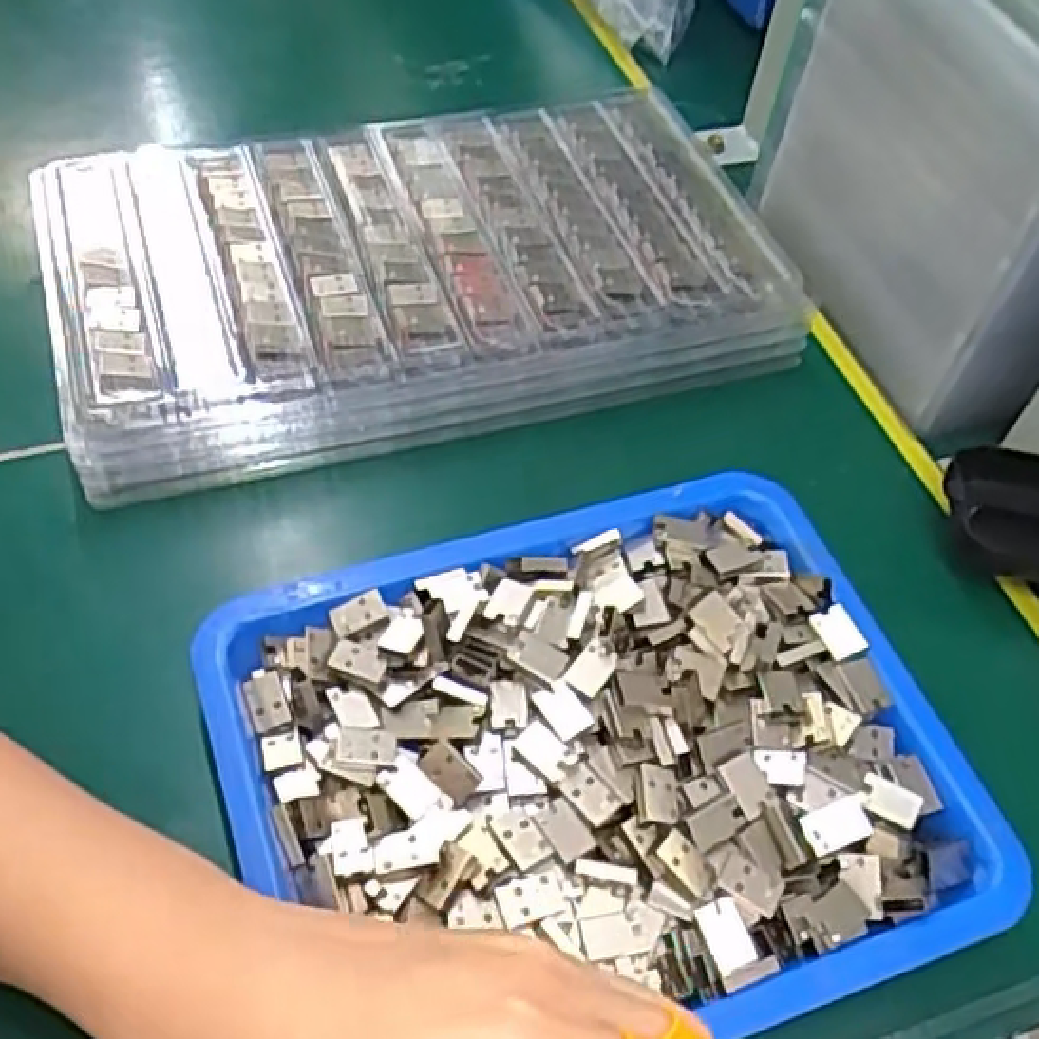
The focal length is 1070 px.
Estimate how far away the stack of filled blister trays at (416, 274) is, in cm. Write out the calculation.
Edges: (52, 375), (780, 249)
Real size ≈ 31.8 cm
Size in pixels = sqrt((780 - 52)^2 + (375 - 249)^2) = 739 px
Depth = focal length * real size / size in pixels = 1070 * 31.8 / 739 = 46.0 cm
